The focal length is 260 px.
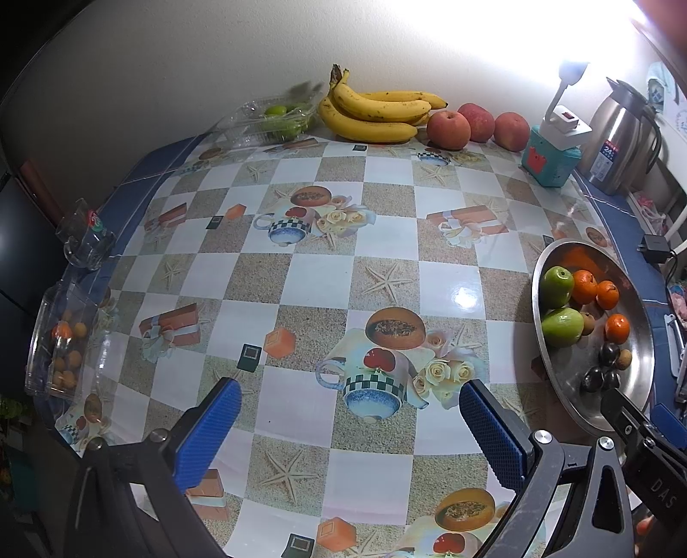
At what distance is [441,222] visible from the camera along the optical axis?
0.942ft

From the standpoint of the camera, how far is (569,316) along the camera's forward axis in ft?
0.610

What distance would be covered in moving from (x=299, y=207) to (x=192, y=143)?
17.21 inches

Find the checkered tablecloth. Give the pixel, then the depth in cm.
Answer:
(386,274), 25.9 cm

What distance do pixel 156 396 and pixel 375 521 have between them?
0.794ft

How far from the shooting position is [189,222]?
0.323 meters

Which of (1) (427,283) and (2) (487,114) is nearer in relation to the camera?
(1) (427,283)

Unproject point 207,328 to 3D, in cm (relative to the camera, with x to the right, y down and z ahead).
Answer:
(-14.5, 2.7, 24.5)

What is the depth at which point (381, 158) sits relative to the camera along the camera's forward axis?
34.8cm

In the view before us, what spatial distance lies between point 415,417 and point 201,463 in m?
0.171

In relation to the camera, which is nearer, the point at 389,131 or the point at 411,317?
the point at 411,317

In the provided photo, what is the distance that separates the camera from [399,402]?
20.3 centimetres

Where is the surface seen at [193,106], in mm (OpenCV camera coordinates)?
(-375, -476, 424)

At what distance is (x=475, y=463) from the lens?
0.170 metres

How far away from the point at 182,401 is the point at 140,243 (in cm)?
27.9

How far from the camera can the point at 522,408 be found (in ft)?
0.614

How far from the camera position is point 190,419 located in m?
0.073
